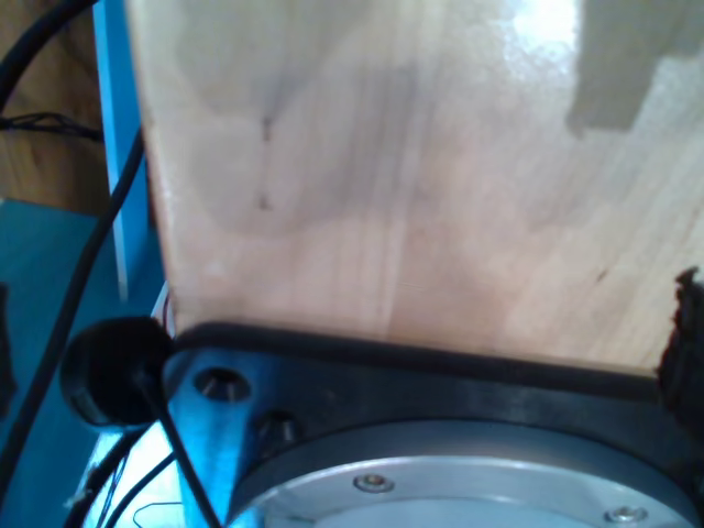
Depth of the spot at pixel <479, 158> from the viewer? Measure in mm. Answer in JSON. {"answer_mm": 105}
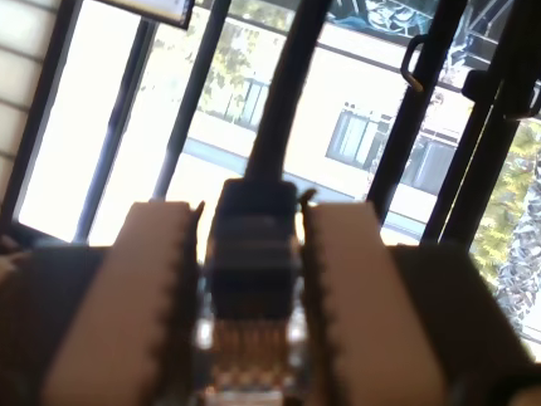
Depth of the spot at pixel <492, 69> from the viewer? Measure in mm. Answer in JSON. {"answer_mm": 2537}
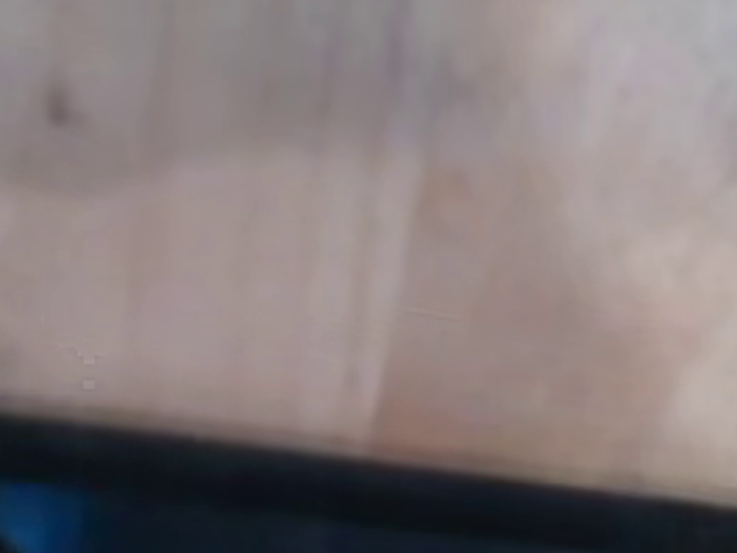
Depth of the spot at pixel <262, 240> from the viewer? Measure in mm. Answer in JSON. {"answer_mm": 121}
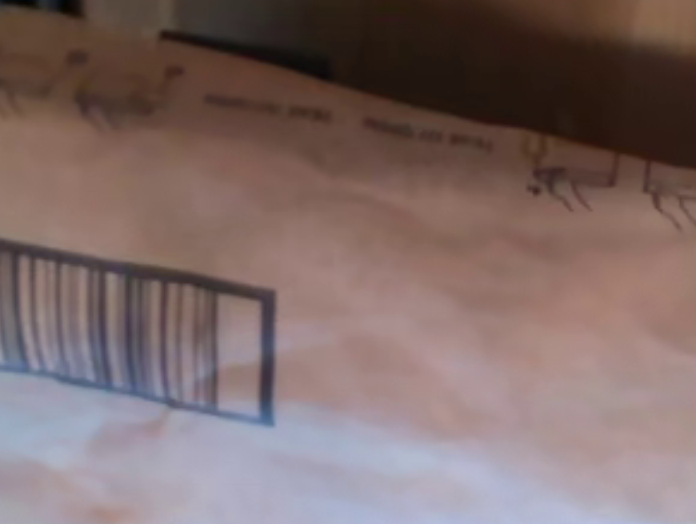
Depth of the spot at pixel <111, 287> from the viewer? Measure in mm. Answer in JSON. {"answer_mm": 317}
